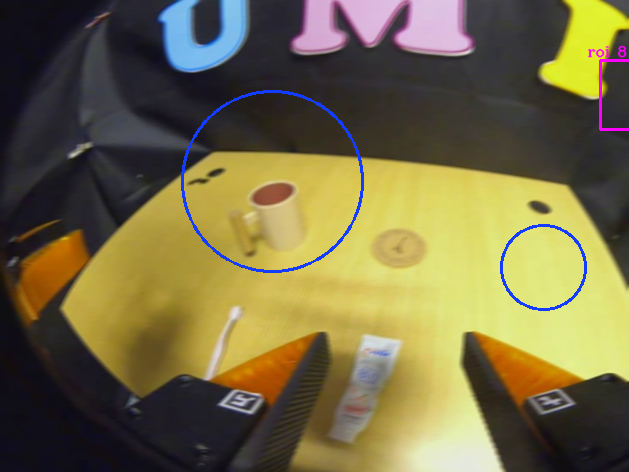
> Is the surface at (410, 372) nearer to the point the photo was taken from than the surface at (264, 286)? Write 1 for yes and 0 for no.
1
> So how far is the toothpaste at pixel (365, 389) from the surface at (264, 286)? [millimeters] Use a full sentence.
The toothpaste at pixel (365, 389) and the surface at (264, 286) sit about 217 mm from each other.
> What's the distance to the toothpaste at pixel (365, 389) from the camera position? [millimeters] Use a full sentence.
Relative to the camera, the toothpaste at pixel (365, 389) sits at a depth of 242 mm.
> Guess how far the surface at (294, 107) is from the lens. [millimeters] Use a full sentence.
In this image, the depth of the surface at (294, 107) is roughly 585 mm.
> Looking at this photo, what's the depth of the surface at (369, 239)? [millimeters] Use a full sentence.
The distance from the camera to the surface at (369, 239) is 434 mm.
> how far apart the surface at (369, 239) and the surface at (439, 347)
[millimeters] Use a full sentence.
The distance of the surface at (369, 239) from the surface at (439, 347) is about 228 mm.
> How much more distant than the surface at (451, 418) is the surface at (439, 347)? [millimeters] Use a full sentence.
How much farther the surface at (439, 347) is than the surface at (451, 418) from the camera: 73 mm.
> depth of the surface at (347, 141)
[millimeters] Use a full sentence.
The surface at (347, 141) appears at a camera distance of 628 mm.
